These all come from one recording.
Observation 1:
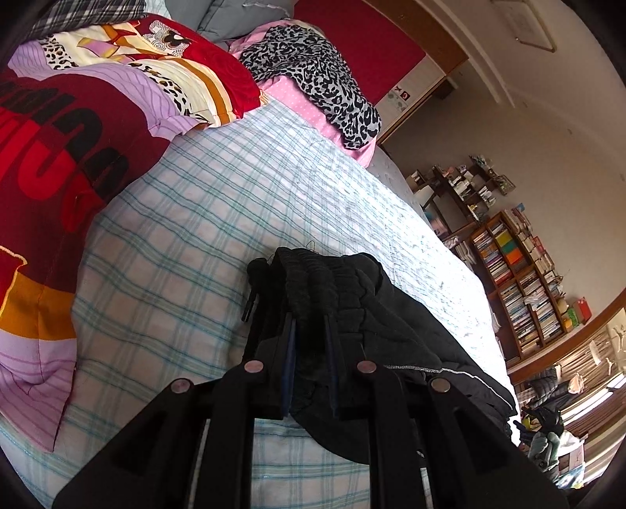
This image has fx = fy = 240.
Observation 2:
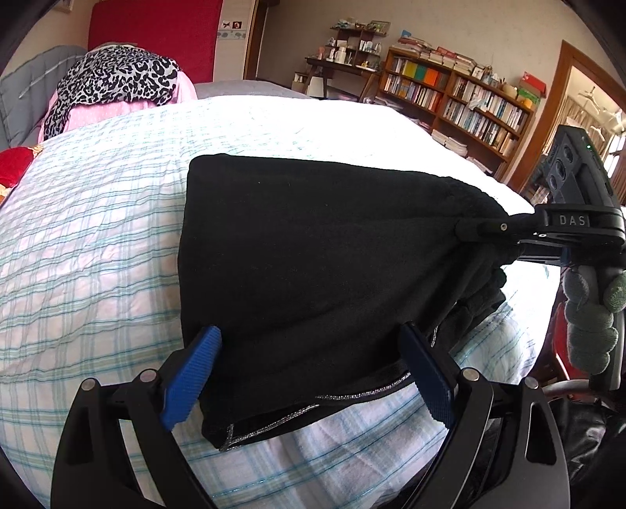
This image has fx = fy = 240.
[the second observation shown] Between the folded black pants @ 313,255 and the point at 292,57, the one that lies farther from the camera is the point at 292,57.
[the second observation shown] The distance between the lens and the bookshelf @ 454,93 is 1.526 meters.
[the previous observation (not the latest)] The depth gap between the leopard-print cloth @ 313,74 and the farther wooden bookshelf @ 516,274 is 1.058 meters.
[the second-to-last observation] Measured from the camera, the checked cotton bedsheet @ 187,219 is 0.202 meters away.
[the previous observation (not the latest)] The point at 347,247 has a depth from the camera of 0.384 meters.
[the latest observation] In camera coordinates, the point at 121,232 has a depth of 0.196 meters.
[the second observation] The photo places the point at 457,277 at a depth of 0.129 meters.
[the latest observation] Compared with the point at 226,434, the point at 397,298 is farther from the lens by 0.033 meters.
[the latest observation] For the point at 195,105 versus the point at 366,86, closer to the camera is the point at 195,105.
